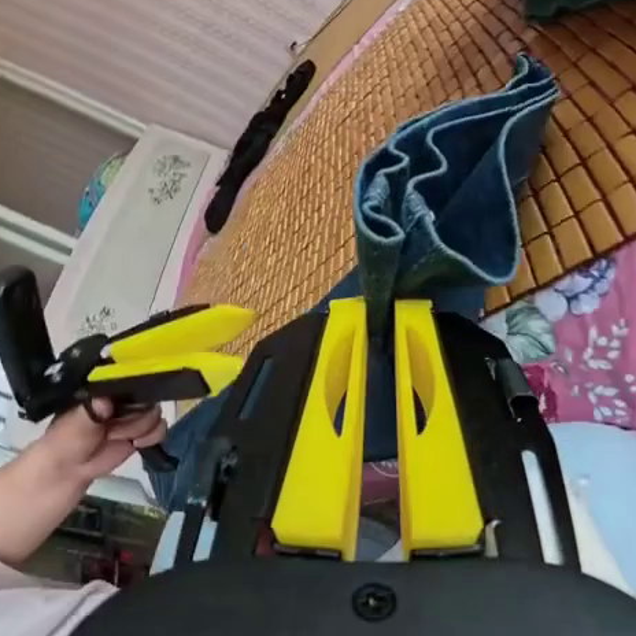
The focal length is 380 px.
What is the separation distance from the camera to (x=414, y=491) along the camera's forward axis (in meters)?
0.064

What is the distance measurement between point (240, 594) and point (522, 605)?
0.040 m

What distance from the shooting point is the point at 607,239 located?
237 mm

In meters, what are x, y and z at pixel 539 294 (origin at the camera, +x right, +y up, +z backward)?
(0.184, 0.019, -0.283)

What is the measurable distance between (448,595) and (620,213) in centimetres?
30.9

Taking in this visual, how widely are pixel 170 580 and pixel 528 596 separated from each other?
5.3 cm

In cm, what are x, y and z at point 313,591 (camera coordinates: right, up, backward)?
(-0.2, -3.9, -4.7)

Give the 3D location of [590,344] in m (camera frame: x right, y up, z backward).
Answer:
(0.205, -0.023, -0.241)

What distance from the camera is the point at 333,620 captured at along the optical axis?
1.71 inches

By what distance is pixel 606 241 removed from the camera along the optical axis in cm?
23.7

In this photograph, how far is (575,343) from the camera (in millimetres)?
251

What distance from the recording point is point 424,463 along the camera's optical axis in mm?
69

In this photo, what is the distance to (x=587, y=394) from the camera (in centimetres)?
24.4

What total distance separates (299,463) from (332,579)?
0.026 m

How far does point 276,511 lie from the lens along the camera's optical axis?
0.064 metres

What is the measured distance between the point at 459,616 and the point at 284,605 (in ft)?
0.080

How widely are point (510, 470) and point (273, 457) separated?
4.6 centimetres

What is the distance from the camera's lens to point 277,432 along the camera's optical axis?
0.078 meters
